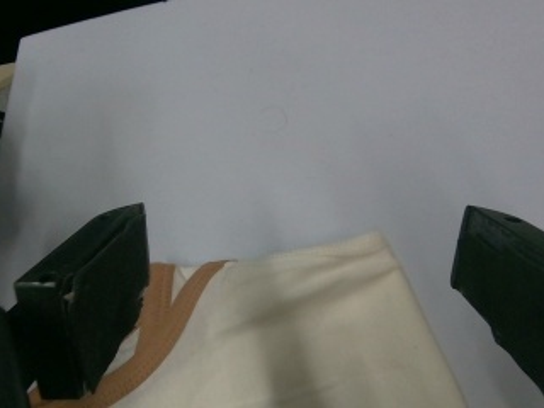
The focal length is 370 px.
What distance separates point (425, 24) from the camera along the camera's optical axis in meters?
0.26

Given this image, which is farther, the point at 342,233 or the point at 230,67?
the point at 230,67

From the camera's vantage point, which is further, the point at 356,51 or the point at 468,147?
the point at 356,51

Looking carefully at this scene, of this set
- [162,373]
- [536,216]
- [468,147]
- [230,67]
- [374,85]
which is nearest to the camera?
[162,373]

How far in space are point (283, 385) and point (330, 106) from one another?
6.29 inches

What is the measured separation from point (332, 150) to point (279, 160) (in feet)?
0.10

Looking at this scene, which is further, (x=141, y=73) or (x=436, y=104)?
(x=141, y=73)

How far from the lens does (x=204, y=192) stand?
0.674 ft

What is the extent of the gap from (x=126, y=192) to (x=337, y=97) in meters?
0.14

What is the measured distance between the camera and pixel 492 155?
7.84 inches

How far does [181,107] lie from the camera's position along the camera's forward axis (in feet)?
0.80

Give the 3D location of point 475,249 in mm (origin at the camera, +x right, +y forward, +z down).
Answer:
(48, 87, 11)

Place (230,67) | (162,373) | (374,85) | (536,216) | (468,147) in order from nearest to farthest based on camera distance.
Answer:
(162,373)
(536,216)
(468,147)
(374,85)
(230,67)

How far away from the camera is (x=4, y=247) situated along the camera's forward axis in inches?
7.91

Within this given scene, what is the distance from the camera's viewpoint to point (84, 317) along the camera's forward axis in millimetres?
63

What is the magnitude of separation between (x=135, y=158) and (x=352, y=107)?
0.14 metres

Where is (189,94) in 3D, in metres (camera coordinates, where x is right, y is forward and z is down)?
(-0.056, 0.250, -0.075)

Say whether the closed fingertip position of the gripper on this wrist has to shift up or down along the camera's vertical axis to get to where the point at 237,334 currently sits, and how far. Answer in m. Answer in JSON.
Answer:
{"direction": "down", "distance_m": 0.051}

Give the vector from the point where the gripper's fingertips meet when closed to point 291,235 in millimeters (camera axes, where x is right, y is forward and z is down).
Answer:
(4, 73, 9)

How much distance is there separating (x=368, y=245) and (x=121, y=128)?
173 mm

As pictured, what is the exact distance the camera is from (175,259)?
7.29 inches

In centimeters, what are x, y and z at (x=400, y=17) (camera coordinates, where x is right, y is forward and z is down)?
(9.3, 27.0, -13.6)

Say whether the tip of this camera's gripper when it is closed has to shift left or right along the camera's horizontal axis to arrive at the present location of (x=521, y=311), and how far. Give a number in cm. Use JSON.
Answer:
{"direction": "right", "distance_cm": 4.3}

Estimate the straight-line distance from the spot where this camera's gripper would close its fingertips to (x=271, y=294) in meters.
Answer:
0.07

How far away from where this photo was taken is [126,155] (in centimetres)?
22.7

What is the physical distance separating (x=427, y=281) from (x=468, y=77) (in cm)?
14.1

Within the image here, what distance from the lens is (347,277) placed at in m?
0.17
